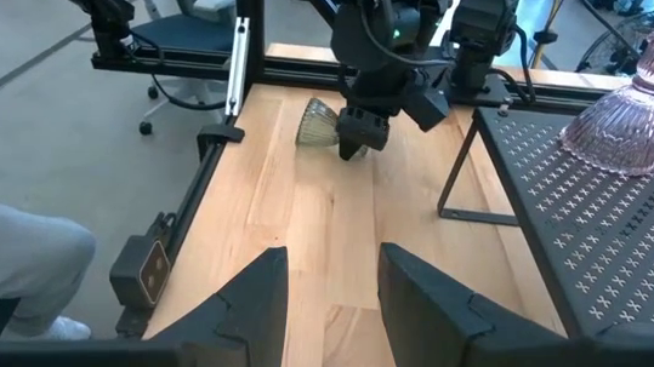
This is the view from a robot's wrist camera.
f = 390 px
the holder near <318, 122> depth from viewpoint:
21 inches
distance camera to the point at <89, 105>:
85 inches
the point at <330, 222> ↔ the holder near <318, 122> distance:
6 inches
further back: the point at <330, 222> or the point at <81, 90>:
the point at <81, 90>
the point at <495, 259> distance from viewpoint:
16 inches
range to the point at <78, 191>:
63 inches
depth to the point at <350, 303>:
14 inches
